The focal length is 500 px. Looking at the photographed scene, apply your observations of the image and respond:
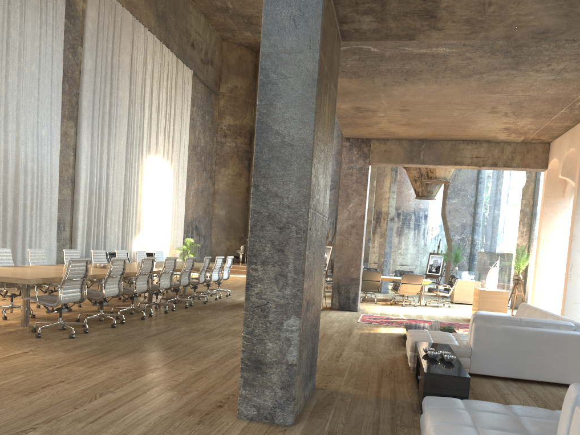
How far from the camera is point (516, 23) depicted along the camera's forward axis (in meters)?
4.28

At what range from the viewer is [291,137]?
3.76 m

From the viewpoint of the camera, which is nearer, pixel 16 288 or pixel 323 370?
pixel 323 370

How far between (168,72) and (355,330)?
50.4 feet

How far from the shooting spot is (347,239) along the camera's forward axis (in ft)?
37.0

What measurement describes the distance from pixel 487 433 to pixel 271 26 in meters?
3.09

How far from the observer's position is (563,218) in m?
10.5

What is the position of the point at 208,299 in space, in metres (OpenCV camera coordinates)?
(-1.91, 1.91, 11.56)

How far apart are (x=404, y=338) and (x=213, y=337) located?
3.04 m

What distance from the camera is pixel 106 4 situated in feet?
53.1

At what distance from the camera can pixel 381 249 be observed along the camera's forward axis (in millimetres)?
17182

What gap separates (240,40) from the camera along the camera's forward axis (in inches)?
1049

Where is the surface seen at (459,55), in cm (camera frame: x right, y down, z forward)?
(210, -198, 654)

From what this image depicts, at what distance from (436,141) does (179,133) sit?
13.2m

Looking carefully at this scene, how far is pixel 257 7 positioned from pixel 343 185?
14.5m

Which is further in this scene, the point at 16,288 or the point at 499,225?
the point at 499,225

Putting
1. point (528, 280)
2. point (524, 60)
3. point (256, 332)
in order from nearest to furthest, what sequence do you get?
point (256, 332) < point (524, 60) < point (528, 280)

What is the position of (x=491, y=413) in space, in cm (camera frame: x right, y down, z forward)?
(128, 124, 305)

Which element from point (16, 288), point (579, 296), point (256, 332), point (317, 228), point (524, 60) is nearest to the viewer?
point (256, 332)

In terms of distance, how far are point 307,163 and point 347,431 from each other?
2.00 metres

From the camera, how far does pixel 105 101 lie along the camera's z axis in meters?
16.2

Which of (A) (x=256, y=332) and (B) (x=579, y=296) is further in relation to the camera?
(B) (x=579, y=296)

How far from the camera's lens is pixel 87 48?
15.3 meters
